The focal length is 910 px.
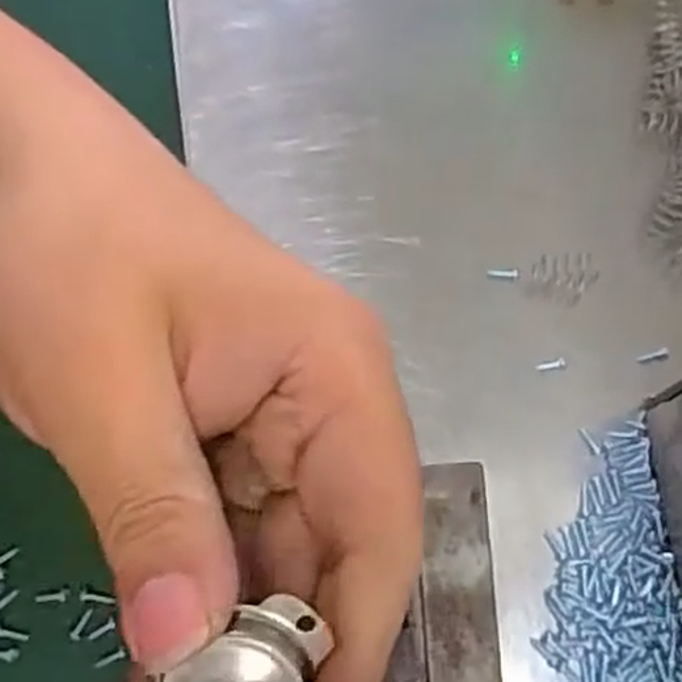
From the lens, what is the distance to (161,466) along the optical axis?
163 mm

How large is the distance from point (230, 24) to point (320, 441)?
7.39 inches

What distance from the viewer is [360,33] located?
30.7cm

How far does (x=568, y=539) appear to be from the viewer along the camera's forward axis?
0.26m

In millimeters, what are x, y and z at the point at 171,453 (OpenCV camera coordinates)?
(-29, 20, 165)

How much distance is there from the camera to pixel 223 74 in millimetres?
300

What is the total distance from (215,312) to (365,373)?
0.03 m

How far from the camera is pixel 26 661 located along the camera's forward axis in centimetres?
27.6

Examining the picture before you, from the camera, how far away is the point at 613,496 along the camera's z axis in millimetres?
260

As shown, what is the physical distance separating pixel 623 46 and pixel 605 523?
16.1cm

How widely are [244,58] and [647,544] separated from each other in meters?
0.20

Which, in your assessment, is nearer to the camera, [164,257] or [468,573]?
[164,257]

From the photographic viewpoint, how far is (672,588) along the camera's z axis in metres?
0.25

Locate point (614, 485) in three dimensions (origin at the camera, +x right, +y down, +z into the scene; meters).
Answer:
(0.082, 0.043, 0.260)

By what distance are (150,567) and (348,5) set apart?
21.8 cm

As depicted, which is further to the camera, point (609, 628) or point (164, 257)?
point (609, 628)

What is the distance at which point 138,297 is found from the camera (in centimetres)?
17.3

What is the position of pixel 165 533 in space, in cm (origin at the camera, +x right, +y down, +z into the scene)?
(-2.9, 3.3, 15.8)

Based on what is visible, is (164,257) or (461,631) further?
(461,631)

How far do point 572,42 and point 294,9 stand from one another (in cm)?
9.4

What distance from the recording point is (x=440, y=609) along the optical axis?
9.06 inches
